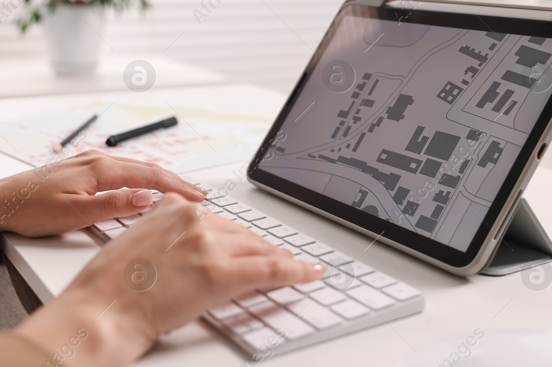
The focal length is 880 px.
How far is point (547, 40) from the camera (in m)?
0.60
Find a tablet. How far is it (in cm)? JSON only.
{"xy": [426, 119], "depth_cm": 65.1}
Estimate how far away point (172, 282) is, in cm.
52.5
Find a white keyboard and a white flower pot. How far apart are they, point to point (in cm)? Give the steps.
White keyboard: pixel (297, 303), depth ~ 54.2 cm
White flower pot: pixel (74, 37), depth ~ 158.5 cm
Gap in the image plane ~ 46.9 cm
Depth gap = 158.5 - 54.2 = 104.3 cm
Straight-line distance = sqrt(gap in the image plane**2 + depth gap**2) = sqrt(46.9**2 + 104.3**2) = 114.4 cm
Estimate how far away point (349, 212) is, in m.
0.67
